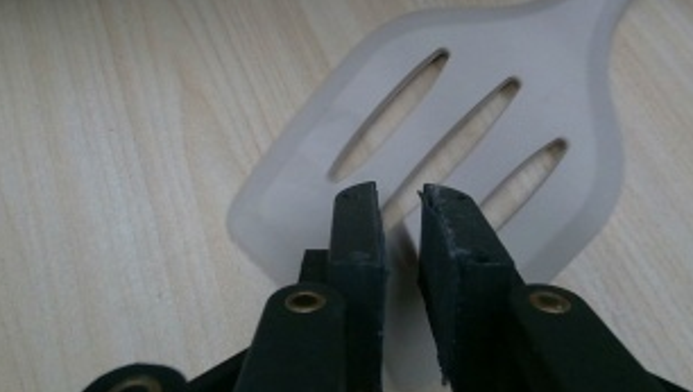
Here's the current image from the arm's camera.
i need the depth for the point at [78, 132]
The point at [78, 132] sits about 13.6 cm away.
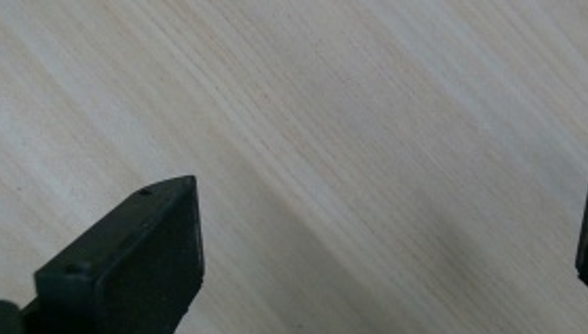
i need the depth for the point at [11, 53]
The point at [11, 53] sits about 14.0 cm away.
